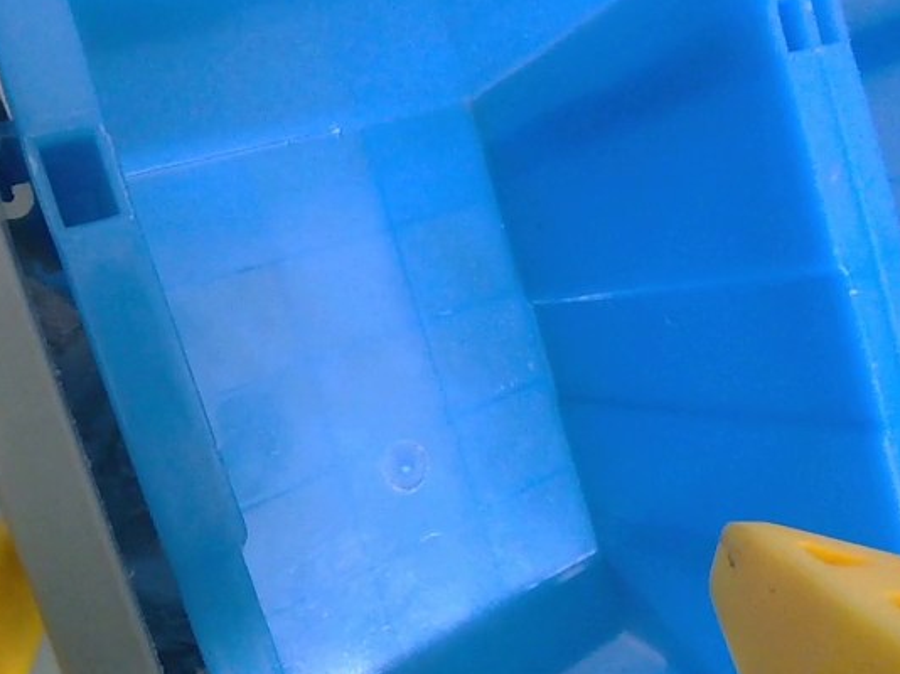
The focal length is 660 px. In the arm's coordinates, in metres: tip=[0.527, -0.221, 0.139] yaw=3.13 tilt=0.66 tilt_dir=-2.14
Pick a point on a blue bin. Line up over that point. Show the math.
Blue bin: at (472, 221)
Going straight down, the gripper lands at: (241, 466)
Gap right in the picture ≈ 0.078 m
Gap up in the picture ≈ 0.080 m
Picture right, in the arm's axes = (cos(yaw), sin(yaw)) = (cos(3.13), sin(3.13)) = (-1.000, 0.012)
Picture up, in the arm's axes = (-sin(yaw), cos(yaw)) = (-0.012, -1.000)
Move = gap right × picture right + gap up × picture up = 0.078 × (-1.000, 0.012) + 0.080 × (-0.012, -1.000) = (-0.079, -0.079) m
New position = tip + move = (0.527, -0.221) + (-0.079, -0.079) = (0.448, -0.300) m
Distance to move = √((-0.079)² + (-0.079)²) = 0.112 m
Lined up to begin with (within 0.02 m)? 0.112 ≥ 0.02, so no
